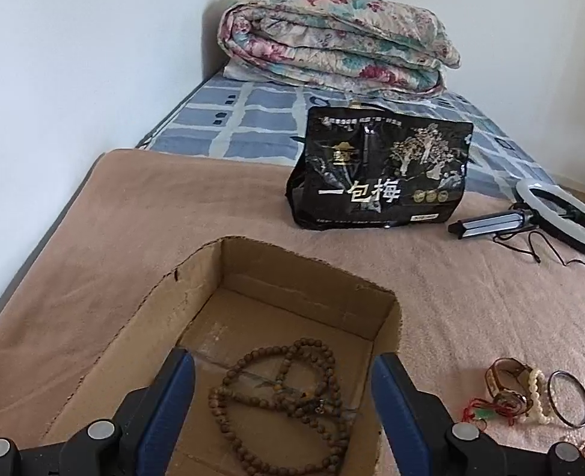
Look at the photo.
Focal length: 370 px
Which one is closer up, the surface at (x=104, y=141) or the surface at (x=137, y=311)?
surface at (x=137, y=311)
Find the distance between the surface at (x=205, y=402) and the camera. [millimeters]
250
nearer the camera? the surface at (x=199, y=337) or the surface at (x=409, y=78)
surface at (x=199, y=337)
Need to know the nearer one: the surface at (x=551, y=287) or the surface at (x=170, y=26).
surface at (x=551, y=287)
What's the straight distance from the surface at (x=199, y=337) over to the surface at (x=409, y=78) in millimeters?
1057
